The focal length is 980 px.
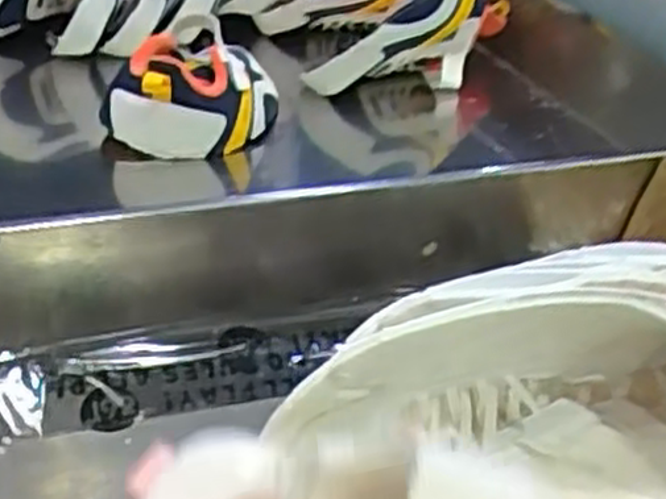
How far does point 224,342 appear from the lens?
62.7cm

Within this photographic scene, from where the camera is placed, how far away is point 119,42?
3.515 feet

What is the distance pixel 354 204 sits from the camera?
0.629m

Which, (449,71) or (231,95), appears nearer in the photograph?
(231,95)

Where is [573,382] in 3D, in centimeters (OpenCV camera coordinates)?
(13.2, 7.3, 54.0)

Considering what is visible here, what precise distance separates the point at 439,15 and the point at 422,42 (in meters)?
0.035

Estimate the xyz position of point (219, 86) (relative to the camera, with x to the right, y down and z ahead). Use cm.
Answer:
(-10.2, -14.6, 87.2)

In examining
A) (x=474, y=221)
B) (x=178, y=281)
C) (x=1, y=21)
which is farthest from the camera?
(x=1, y=21)

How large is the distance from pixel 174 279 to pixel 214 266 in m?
0.026

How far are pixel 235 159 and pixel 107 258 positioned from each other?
33.3 cm

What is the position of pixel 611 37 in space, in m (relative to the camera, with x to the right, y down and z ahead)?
(0.326, -0.249, 1.155)

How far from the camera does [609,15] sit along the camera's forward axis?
45.11 inches

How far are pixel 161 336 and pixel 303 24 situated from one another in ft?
2.247

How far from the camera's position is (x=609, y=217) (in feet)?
2.388

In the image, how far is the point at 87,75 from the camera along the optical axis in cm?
106.4

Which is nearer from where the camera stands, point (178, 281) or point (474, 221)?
point (178, 281)

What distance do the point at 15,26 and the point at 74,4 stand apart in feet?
0.233

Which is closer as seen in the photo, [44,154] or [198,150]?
[198,150]

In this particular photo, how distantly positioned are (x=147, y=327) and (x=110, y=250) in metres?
0.061

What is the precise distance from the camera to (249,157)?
3.002ft

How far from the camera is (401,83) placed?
43.62 inches

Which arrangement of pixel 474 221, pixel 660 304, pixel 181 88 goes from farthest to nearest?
pixel 181 88 > pixel 474 221 > pixel 660 304

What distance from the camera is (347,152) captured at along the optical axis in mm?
1043
